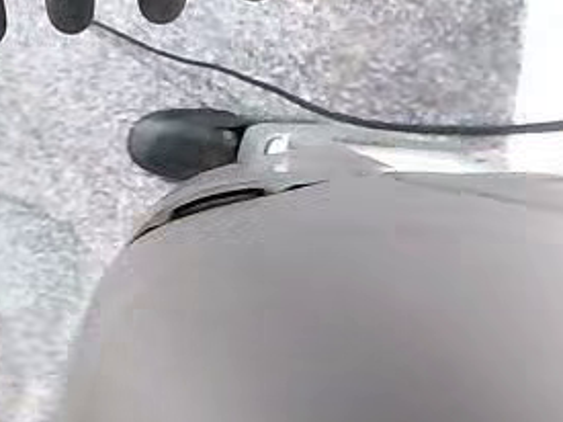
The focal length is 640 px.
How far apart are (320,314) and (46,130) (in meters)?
0.542

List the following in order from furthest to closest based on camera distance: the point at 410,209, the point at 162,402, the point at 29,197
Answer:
the point at 29,197 > the point at 410,209 > the point at 162,402

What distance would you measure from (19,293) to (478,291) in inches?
22.92

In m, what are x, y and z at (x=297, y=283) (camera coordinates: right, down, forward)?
(0.003, 0.018, 0.165)

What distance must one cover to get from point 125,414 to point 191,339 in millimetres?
24

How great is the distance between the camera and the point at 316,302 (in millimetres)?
159

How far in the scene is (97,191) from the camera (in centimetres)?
64.3

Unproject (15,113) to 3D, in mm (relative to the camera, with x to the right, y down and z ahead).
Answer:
(-269, -100, 618)

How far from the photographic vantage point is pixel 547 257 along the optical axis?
0.166m

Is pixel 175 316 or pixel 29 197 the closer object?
pixel 175 316

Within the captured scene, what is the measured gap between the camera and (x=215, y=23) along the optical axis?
2.126ft

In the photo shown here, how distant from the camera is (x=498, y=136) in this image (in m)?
0.720

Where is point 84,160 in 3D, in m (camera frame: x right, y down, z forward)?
(-0.198, -0.051, 0.637)

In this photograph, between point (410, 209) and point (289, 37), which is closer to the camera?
point (410, 209)

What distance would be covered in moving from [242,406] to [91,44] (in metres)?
0.565

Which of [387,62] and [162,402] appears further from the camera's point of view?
[387,62]

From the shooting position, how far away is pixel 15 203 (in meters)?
0.629

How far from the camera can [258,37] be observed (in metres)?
0.658

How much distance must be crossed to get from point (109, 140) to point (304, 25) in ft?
0.740

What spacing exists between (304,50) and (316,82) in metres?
0.035

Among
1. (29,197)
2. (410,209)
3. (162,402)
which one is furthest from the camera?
(29,197)

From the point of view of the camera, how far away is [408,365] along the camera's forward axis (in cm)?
13.7

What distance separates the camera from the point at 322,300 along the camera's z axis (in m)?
0.159
